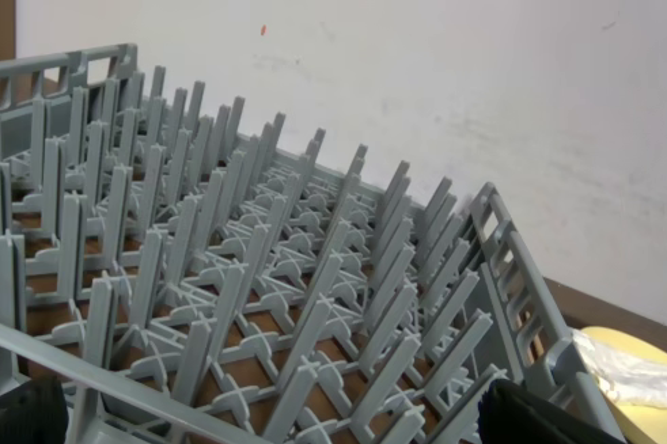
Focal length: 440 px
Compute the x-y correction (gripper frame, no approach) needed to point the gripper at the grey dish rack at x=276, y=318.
right 0.001 metres, down 0.137 metres
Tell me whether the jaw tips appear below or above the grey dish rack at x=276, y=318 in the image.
below
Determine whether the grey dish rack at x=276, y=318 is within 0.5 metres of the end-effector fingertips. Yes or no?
yes
